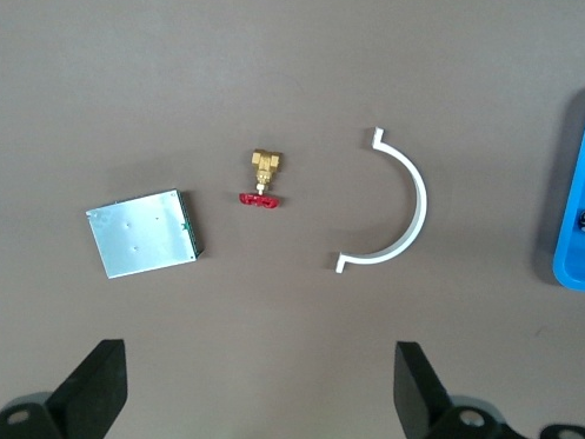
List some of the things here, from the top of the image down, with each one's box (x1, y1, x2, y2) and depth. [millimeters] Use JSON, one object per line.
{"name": "white curved handle", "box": [335, 127, 427, 273], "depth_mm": 593}
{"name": "brass valve", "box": [252, 149, 281, 195], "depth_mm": 590}
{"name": "silver metal box", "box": [86, 189, 201, 278], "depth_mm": 606}

